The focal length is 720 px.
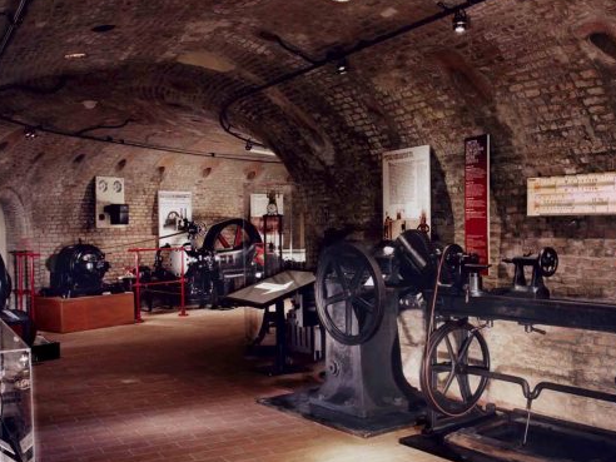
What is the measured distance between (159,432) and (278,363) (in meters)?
2.50

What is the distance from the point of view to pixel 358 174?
29.4 ft

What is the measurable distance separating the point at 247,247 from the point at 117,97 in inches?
203

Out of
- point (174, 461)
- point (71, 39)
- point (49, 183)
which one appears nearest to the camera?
point (174, 461)

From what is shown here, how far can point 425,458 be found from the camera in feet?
17.6

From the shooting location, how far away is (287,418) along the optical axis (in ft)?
21.5

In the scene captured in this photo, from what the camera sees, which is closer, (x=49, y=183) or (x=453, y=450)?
(x=453, y=450)

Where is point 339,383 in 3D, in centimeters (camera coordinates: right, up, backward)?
(30, -144, -674)

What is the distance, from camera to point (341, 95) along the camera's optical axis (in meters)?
8.25

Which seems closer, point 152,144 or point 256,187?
point 152,144

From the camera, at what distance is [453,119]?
23.8 ft

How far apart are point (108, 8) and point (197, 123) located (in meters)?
6.54

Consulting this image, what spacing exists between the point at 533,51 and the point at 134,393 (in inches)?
205

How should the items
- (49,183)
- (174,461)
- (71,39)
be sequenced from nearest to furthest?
(174,461) < (71,39) < (49,183)

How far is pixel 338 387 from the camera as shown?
22.2 feet

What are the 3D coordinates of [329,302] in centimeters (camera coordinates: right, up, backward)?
(20, -64, -645)

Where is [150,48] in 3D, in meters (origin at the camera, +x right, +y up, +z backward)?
(-1.75, 2.04, -8.17)

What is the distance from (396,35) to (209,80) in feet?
11.5

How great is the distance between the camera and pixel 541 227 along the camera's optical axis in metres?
6.52

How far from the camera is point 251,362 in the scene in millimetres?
9175

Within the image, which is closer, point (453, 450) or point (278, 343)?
point (453, 450)

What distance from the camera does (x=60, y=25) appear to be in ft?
22.5

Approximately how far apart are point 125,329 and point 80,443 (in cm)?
674
